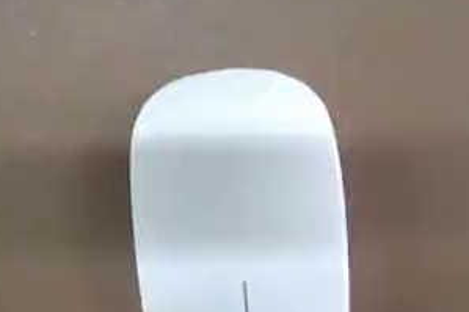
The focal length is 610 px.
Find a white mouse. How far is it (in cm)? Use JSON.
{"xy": [236, 174], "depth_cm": 16.7}
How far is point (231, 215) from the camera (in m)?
0.169
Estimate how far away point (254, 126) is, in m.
0.166
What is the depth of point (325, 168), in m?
0.169
